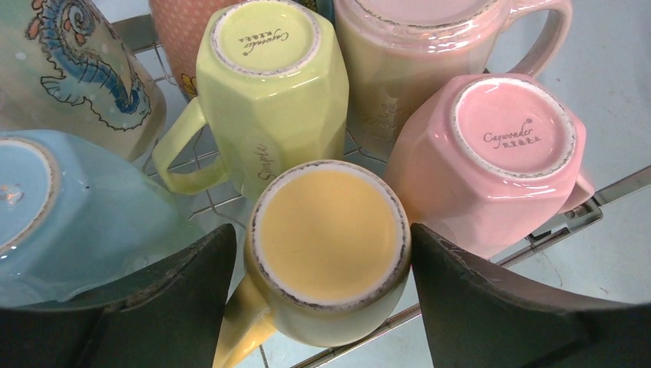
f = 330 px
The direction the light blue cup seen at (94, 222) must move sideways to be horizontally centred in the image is right.
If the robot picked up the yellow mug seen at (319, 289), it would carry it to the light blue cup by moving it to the left in the frame.
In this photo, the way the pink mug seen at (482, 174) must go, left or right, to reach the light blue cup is left.
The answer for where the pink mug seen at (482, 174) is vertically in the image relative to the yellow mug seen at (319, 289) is up.
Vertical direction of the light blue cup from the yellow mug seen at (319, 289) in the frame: up
